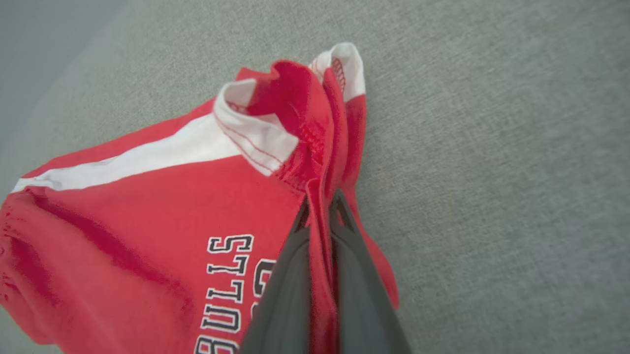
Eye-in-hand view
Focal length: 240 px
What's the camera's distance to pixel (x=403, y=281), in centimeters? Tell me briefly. The depth of pixel (x=403, y=281) is 10.8 centimeters.
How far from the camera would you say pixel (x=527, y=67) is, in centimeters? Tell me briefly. Seen from the camera, pixel (x=527, y=67) lies at a depth of 10.0 centimeters.
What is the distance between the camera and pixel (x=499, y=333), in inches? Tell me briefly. The z-distance from the camera to pixel (x=499, y=333) is 3.7 inches.
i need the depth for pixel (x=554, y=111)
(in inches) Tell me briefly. From where the picture was taken, pixel (x=554, y=111) is about 3.7 inches away.
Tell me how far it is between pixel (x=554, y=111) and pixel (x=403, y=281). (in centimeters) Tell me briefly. A straight line from pixel (x=554, y=111) to pixel (x=403, y=281) would be 9.5 centimeters long.
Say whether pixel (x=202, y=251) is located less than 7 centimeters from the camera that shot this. no
